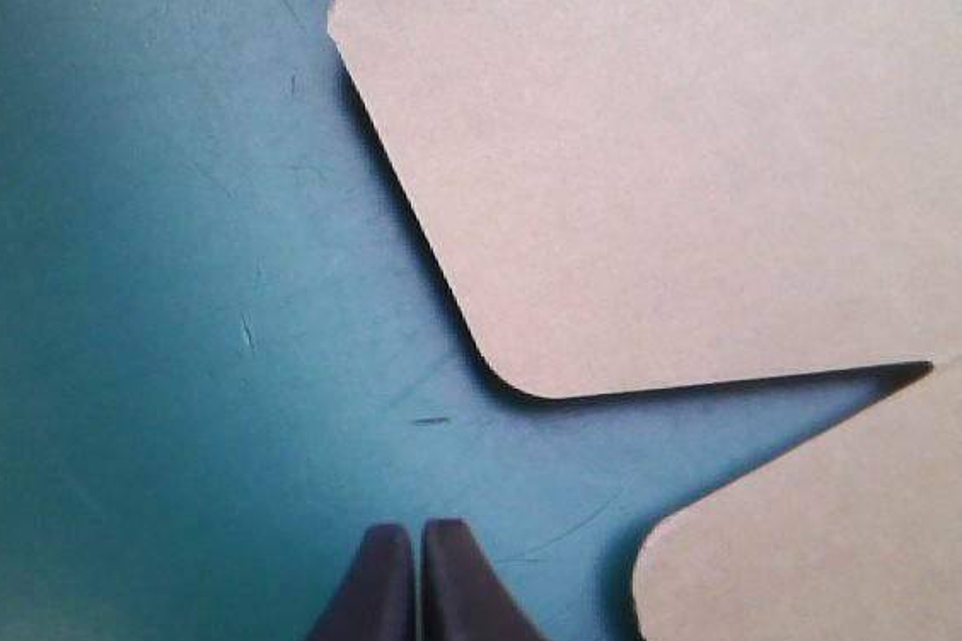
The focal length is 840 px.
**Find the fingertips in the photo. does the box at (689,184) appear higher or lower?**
Higher.

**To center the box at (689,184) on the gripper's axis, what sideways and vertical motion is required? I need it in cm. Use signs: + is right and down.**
(7.3, -3.7)

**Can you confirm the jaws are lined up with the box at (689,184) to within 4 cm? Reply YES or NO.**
NO.

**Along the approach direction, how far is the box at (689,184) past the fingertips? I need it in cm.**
12.3

